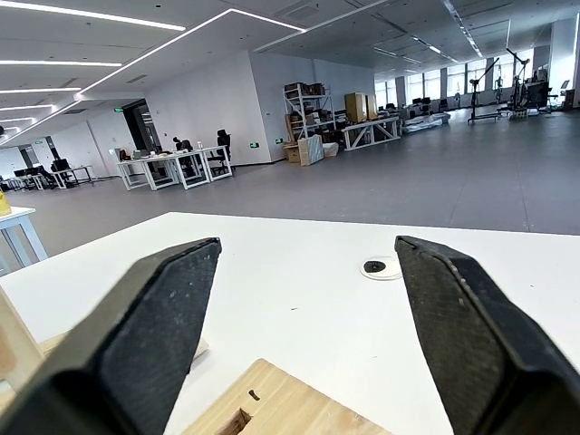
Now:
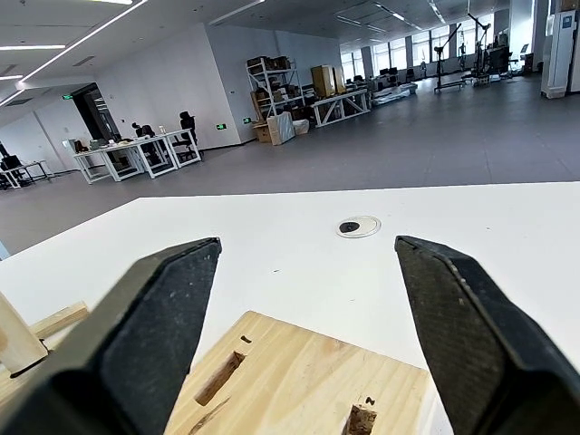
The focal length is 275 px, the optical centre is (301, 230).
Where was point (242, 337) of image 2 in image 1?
[250, 392]
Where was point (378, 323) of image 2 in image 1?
[402, 391]
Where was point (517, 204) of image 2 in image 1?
[563, 261]
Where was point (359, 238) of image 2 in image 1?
[384, 281]
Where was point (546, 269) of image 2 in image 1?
out of view
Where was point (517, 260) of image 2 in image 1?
[563, 331]
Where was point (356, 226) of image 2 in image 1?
[382, 266]
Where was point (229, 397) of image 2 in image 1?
out of view
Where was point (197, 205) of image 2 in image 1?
[222, 225]
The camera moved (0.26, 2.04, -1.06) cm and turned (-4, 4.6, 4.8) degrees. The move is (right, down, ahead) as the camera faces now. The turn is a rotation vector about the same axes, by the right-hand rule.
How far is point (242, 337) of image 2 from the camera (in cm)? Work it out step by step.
In image 1: (250, 392)
Lens distortion: small
Without the rotation = (250, 392) rotated by (4, -4.6, -4.8) degrees = (242, 374)
Disparity in y = 374 - 337 = 37 px
Pixels from centre = 374 - 230 = 144 px
Depth = (focal length × move down - pixels from centre × move ahead) / disparity = (275 × 2.04 - 144 × (-1.06)) / 37 = (561 - (-152.64)) / 37 = 713.64 / 37 = 19.3 cm
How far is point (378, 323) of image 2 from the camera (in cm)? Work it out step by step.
In image 1: (402, 391)
Lens distortion: small
Without the rotation = (402, 391) rotated by (4, -4.6, -4.8) degrees = (386, 355)
Disparity in y = 355 - 323 = 32 px
Pixels from centre = 355 - 230 = 125 px
Depth = (focal length × move down - pixels from centre × move ahead) / disparity = (275 × 2.04 - 125 × (-1.06)) / 32 = (561 - (-132.5)) / 32 = 693.5 / 32 = 21.7 cm
